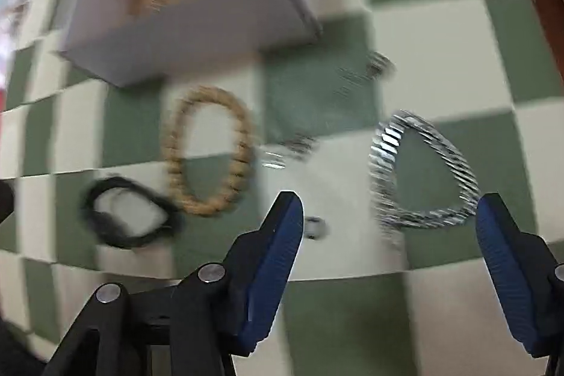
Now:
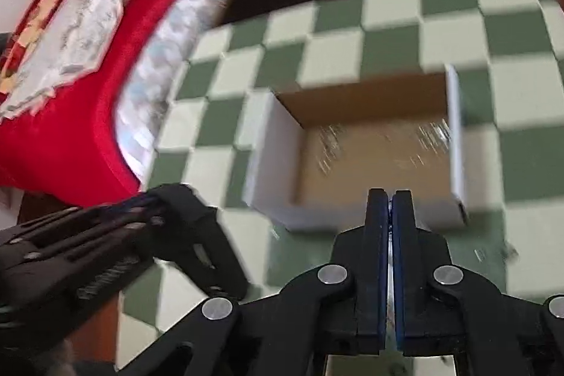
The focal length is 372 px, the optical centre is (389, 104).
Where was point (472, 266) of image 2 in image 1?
[334, 90]
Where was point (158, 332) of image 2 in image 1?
[23, 261]
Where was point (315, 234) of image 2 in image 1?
[144, 86]
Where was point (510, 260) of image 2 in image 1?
[384, 76]
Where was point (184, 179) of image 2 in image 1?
[31, 71]
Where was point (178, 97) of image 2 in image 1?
out of view
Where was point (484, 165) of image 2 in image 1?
out of view
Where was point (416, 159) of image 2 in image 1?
out of view
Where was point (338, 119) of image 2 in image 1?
out of view
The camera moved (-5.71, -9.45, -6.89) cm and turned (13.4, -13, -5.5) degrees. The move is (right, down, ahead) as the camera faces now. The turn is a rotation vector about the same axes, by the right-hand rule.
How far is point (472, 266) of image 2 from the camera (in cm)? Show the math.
In image 1: (334, 90)
Lens distortion: too large to triangulate
Depth by eye ≈ 29.1 cm
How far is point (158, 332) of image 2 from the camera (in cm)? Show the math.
In image 1: (23, 261)
Lens distortion: too large to triangulate
Depth by eye ≈ 31.0 cm
